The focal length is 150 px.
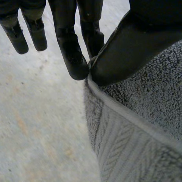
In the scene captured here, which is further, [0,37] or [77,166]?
[0,37]

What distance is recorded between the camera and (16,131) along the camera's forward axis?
21.15 inches

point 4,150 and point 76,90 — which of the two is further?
point 76,90

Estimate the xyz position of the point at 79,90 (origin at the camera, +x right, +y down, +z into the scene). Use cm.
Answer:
(-5.0, -0.2, 63.4)

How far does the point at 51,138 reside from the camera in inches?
21.49

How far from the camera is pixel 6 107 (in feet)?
1.852

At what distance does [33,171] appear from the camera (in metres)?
0.496

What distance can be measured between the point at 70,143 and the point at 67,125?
2.62 inches

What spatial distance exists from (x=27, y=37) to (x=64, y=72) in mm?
255

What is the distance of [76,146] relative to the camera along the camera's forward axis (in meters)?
0.548

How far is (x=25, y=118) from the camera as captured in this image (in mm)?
558

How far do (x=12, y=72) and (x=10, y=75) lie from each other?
0.013 meters

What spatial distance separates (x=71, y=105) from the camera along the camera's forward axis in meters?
0.604

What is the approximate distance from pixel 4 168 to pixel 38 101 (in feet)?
0.841

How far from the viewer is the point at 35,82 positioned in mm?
621

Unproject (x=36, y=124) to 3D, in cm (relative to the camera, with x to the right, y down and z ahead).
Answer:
(-20.6, 12.8, 55.7)

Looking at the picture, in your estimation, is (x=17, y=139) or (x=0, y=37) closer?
(x=17, y=139)

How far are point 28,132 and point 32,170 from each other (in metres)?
0.129

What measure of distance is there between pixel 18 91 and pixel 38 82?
9.0cm

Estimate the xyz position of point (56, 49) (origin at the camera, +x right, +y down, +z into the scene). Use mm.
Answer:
(-161, -195, 692)

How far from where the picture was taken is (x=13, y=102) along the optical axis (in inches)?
22.63
